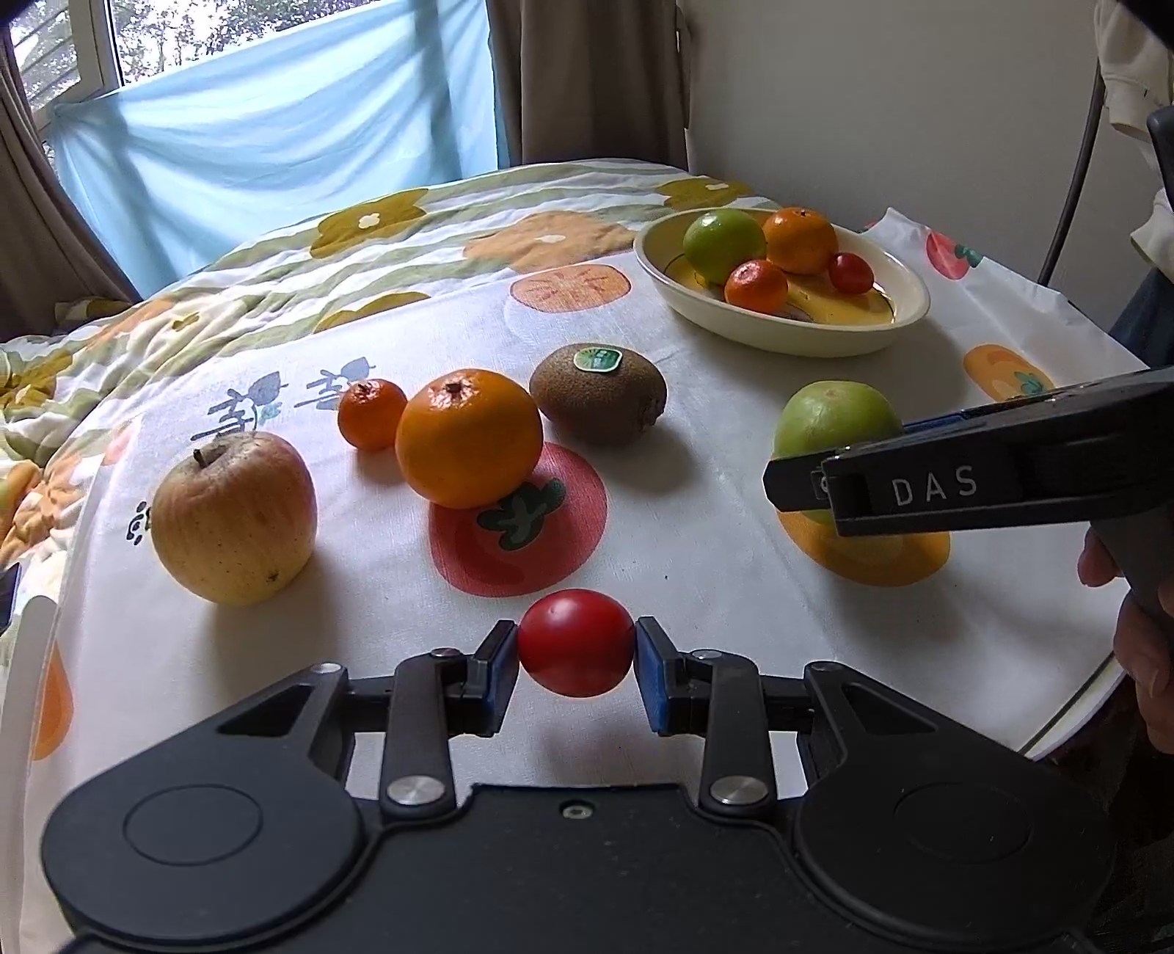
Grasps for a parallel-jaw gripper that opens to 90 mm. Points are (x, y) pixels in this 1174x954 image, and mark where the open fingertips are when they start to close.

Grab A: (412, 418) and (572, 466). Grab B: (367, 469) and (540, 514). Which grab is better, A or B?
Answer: A

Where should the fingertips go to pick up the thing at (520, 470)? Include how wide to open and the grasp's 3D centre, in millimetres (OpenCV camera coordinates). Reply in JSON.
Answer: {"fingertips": [[379, 456], [576, 452]], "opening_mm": 87, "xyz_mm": [-44, -23, 226]}

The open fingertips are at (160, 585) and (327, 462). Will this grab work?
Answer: Yes

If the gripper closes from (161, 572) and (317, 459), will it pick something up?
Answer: Yes

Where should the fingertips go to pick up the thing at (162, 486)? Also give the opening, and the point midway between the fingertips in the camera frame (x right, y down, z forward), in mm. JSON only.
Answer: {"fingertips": [[163, 593], [323, 458]], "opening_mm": 90, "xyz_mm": [-135, 6, 190]}

